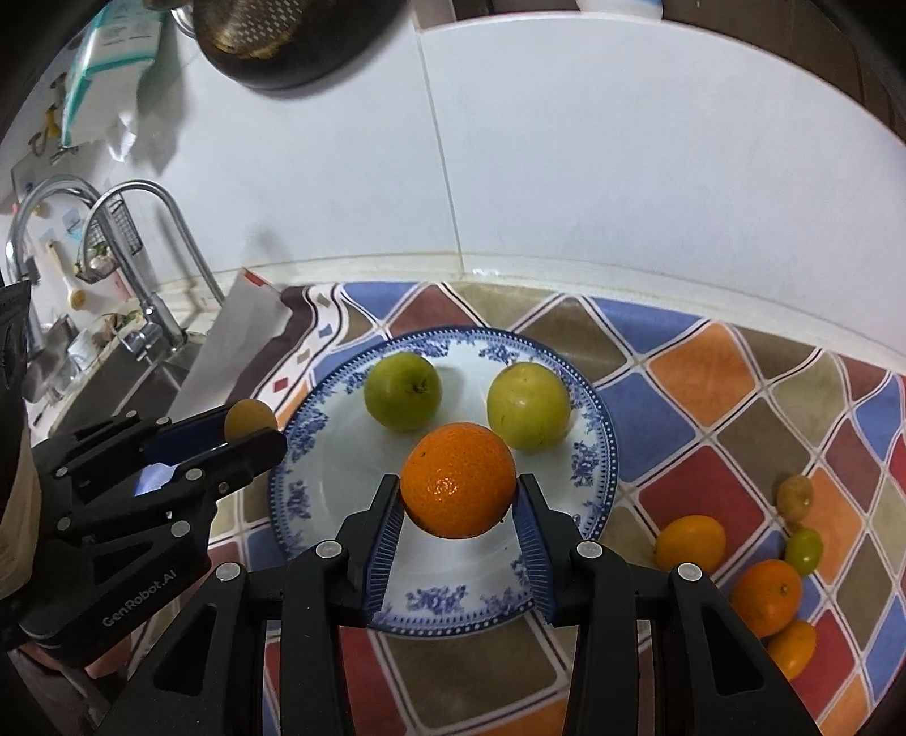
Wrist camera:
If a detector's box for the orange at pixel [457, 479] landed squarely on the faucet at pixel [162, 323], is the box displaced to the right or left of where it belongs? Left.
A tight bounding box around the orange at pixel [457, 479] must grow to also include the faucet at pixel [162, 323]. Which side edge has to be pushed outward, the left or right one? Left.
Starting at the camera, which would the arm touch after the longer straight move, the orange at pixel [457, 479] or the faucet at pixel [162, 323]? The faucet.
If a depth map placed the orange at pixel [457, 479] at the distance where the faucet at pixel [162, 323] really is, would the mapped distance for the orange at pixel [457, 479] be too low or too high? Too high.
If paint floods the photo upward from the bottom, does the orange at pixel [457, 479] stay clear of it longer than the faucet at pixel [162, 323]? No.
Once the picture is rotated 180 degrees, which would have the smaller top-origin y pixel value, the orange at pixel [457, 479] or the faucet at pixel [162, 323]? The orange.
